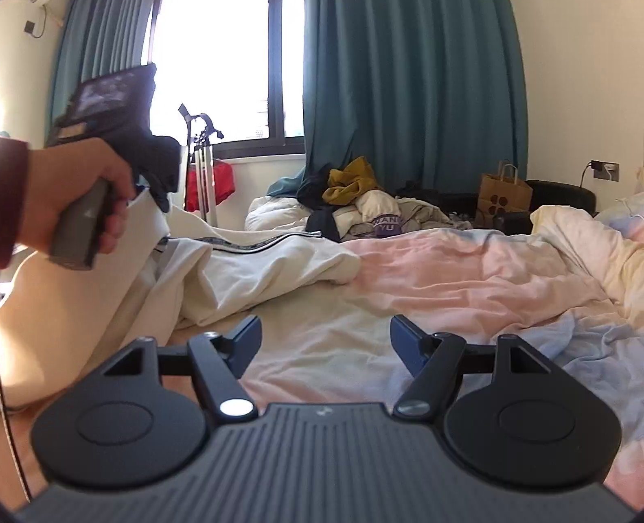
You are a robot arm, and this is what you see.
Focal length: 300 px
Operator: what is distance of the bed @ x=464, y=277 to the camera
In cm, please.
Robot: 44.2 centimetres
Operator: Need depth of the point at x=357, y=226 from the camera. In cm, please.
Robot: 111.6 centimetres
Operator: How far is the bed @ x=464, y=277 to the point at x=309, y=67 (cm)?
Robot: 133.1 centimetres
Operator: What depth does the camera see the point at x=546, y=198 at (cm)?
Robot: 127.3 centimetres
Operator: Depth estimate for the point at x=224, y=496, please. In cm, please.
Robot: 3.4 centimetres
